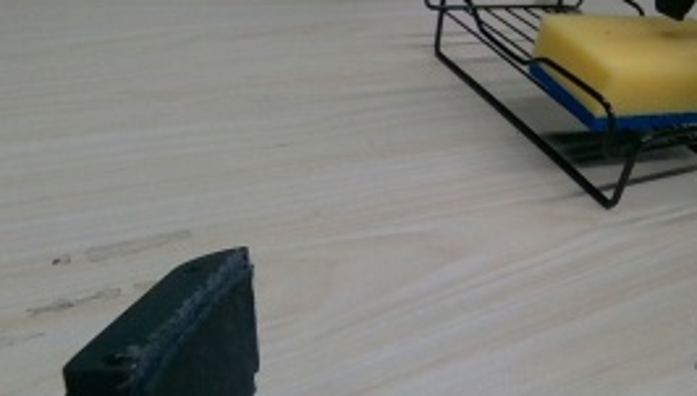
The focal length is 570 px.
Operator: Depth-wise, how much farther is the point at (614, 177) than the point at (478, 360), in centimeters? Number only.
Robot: 10.4
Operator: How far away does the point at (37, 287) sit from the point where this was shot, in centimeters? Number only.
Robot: 22.7
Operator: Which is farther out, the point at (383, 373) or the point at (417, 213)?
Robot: point at (417, 213)
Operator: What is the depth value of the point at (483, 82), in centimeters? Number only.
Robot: 39.3
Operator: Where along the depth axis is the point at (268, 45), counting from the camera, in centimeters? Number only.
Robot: 41.2
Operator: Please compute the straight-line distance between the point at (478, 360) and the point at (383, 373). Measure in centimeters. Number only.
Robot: 3.6
